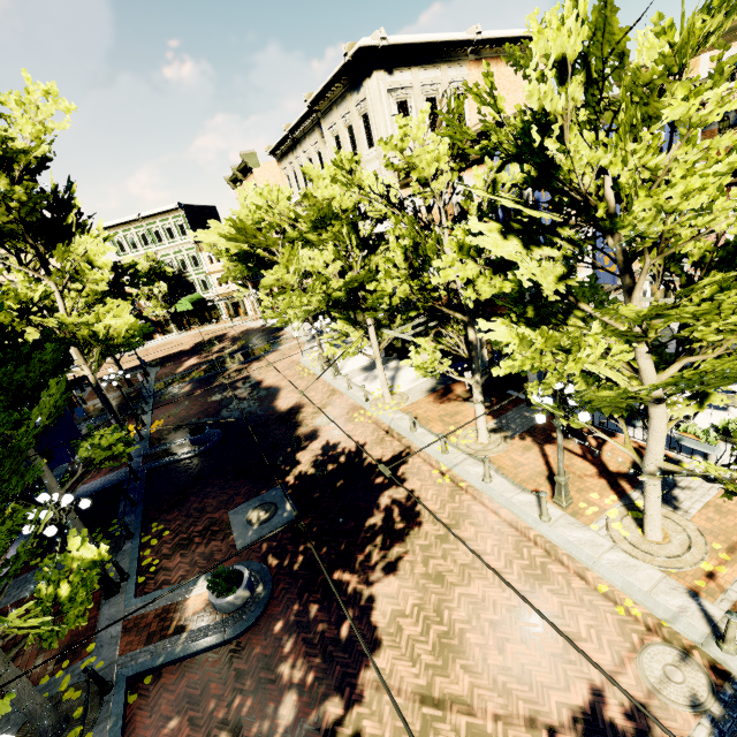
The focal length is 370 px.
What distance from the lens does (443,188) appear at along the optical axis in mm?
9602

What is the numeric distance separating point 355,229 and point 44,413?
11.0 meters

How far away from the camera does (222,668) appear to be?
26.9ft

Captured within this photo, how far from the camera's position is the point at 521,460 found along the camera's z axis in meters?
11.8

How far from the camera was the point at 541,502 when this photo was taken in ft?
30.7

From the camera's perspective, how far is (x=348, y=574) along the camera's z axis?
9.62m

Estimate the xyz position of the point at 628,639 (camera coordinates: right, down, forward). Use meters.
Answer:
(4.89, 5.11, 6.94)

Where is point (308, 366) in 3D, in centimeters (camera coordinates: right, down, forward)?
(-402, -11, 2453)

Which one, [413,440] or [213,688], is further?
[413,440]

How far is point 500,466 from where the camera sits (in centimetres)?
1173

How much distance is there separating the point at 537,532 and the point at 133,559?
1222cm

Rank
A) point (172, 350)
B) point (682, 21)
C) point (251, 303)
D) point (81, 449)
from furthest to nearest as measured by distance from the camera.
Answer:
1. point (251, 303)
2. point (172, 350)
3. point (81, 449)
4. point (682, 21)

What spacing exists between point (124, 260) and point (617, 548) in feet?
180

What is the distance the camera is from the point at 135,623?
31.6 feet

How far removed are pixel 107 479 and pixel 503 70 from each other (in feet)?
88.8

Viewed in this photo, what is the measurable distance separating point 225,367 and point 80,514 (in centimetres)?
1542

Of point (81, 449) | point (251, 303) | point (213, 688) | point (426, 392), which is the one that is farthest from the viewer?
point (251, 303)

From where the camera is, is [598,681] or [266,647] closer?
[598,681]

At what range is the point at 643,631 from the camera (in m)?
7.00

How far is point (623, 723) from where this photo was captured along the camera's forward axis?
5.93 m

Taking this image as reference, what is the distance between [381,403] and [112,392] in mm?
24925

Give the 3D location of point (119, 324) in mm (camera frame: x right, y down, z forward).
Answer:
(-12220, -2173, 18062)

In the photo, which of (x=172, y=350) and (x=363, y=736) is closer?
(x=363, y=736)
